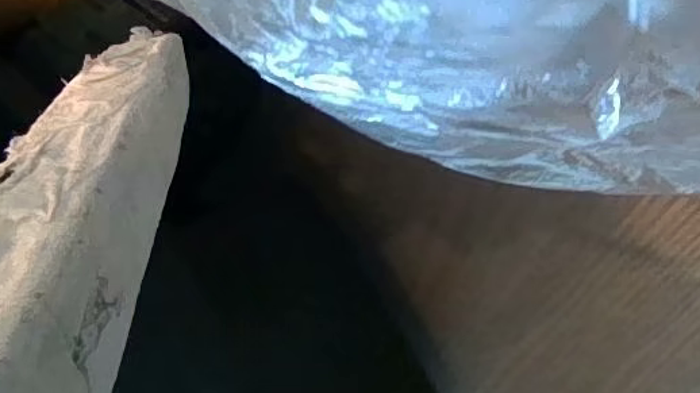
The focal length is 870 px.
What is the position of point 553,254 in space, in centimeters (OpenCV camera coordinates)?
(10.9, 3.0, 45.8)

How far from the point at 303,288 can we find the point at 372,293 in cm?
6.3

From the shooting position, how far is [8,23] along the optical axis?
0.444 meters

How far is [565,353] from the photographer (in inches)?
19.11

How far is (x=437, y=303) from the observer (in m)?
0.533

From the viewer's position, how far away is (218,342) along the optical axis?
0.379 metres

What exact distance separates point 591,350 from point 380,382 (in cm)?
11.6

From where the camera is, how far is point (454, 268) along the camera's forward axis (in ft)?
1.670

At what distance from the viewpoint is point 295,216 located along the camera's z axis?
49.1 cm

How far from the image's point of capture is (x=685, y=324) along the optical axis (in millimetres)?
426

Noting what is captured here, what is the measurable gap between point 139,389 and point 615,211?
234 mm

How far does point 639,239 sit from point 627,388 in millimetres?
96

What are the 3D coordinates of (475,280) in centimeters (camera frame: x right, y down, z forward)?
(7.3, 4.7, 50.3)

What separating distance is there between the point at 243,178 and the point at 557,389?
0.706 ft

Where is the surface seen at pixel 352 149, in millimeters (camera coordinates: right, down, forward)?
(2, -29, 521)

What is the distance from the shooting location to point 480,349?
527mm

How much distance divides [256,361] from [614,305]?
187 millimetres

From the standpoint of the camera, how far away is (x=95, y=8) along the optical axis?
43.6cm
